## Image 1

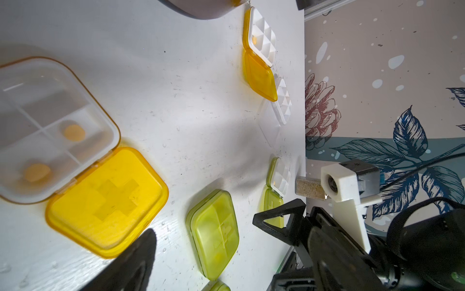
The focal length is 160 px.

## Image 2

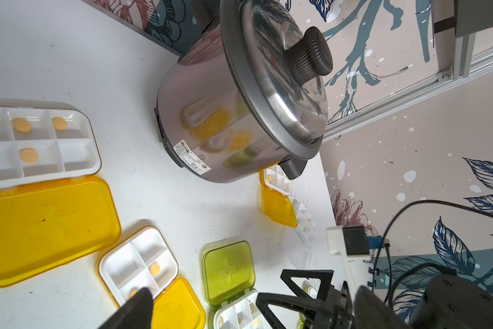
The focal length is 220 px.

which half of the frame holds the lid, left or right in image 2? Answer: left
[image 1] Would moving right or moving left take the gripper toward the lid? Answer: left
